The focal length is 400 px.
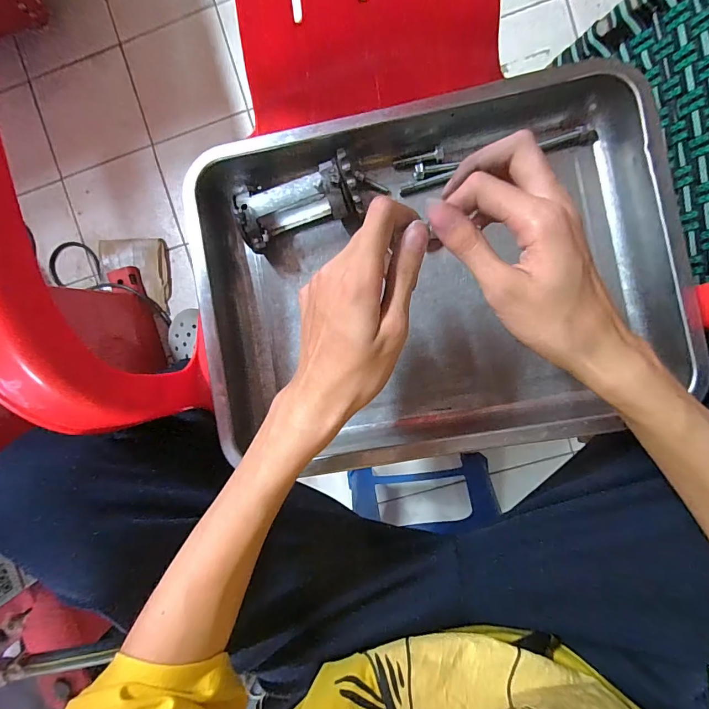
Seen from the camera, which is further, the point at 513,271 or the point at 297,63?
the point at 297,63

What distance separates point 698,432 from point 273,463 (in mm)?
243

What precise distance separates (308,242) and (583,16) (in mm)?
749

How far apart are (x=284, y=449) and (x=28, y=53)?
105.5cm

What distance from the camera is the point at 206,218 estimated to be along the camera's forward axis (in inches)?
13.97

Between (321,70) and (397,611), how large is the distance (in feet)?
1.644

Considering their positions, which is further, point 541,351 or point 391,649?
point 391,649

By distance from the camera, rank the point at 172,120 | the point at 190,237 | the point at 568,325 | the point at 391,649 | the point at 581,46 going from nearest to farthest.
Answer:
the point at 568,325 < the point at 391,649 < the point at 190,237 < the point at 581,46 < the point at 172,120

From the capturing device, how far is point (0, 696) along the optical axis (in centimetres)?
50.2

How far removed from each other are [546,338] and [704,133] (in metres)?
0.496

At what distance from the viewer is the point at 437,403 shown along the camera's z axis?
1.188 ft

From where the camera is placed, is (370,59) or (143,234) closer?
(370,59)

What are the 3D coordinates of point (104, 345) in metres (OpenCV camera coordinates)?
(-0.486, -0.018, 0.771)

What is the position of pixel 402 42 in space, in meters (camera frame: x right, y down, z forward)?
(0.043, -0.281, 0.358)

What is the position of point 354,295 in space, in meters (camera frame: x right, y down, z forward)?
(0.000, -0.033, 0.221)

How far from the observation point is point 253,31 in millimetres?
324

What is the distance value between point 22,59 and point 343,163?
3.009 ft

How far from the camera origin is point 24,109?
0.802m

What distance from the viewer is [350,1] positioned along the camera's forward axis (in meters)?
0.329

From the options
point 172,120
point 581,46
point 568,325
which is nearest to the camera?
point 568,325

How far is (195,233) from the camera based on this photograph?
1.135 feet

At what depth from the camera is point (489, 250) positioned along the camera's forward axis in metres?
0.224

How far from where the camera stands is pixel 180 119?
0.813m
